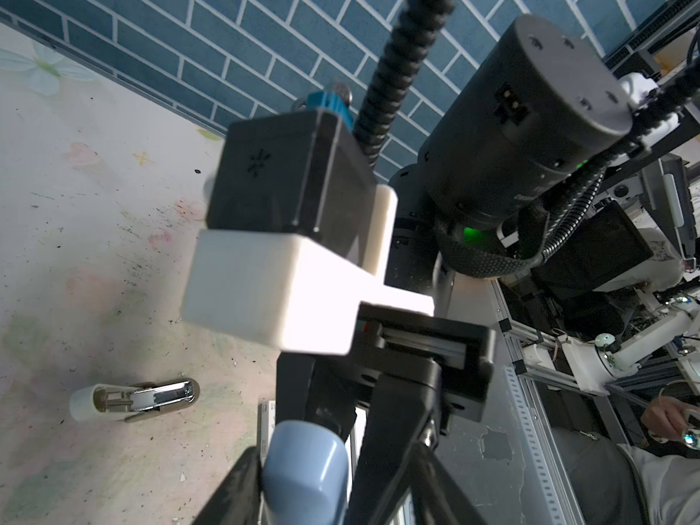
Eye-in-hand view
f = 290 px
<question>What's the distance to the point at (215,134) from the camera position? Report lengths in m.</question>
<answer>0.509 m</answer>
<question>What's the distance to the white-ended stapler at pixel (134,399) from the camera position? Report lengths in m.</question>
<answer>0.251 m</answer>
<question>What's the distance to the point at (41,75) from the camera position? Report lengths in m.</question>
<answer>0.376 m</answer>
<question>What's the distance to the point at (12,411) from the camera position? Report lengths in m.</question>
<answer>0.216 m</answer>
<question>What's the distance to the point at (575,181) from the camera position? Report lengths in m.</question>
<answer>0.113 m</answer>
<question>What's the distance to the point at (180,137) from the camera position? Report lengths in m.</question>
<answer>0.460 m</answer>
